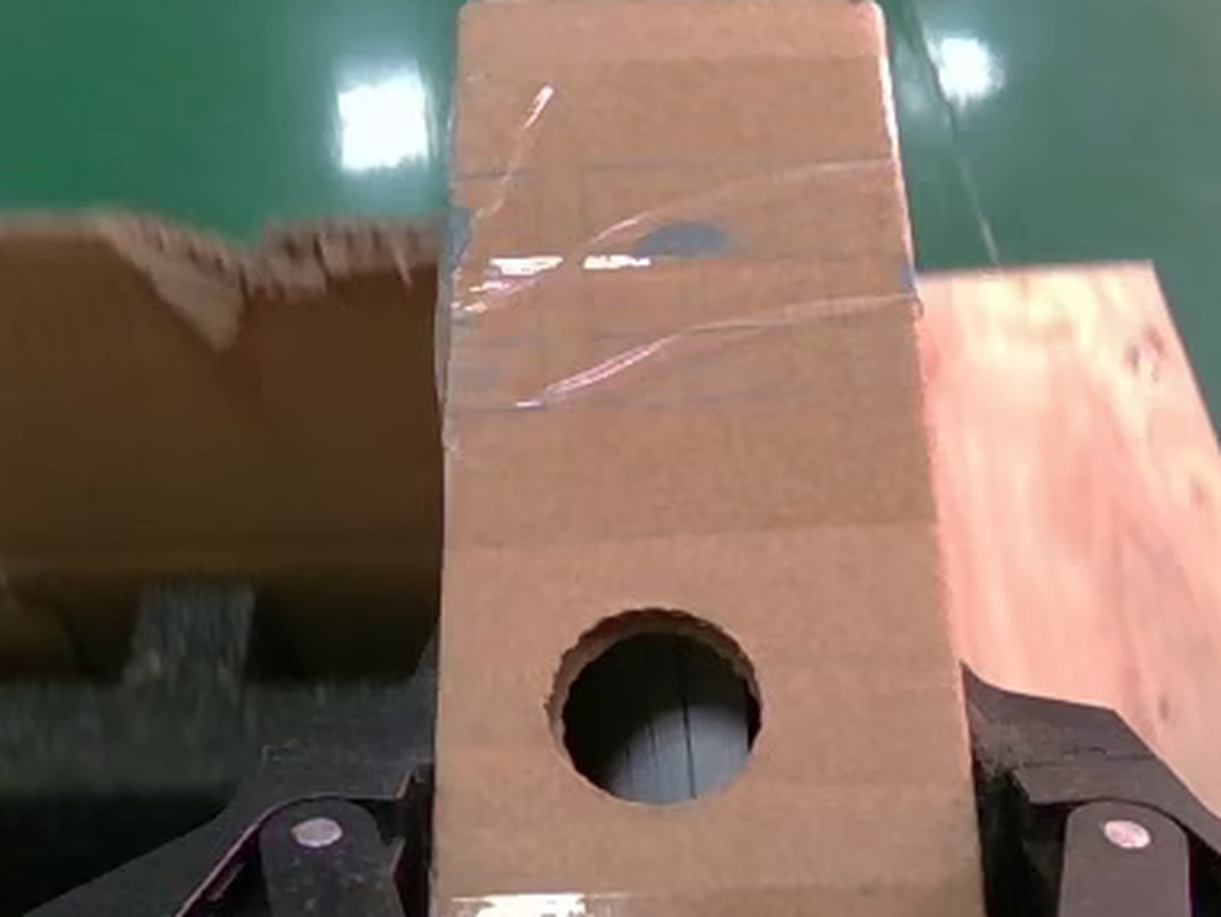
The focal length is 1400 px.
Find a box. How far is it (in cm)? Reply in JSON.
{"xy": [679, 458], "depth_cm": 13.8}
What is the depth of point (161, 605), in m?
0.482
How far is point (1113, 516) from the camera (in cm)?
132.3
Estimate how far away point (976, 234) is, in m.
1.569
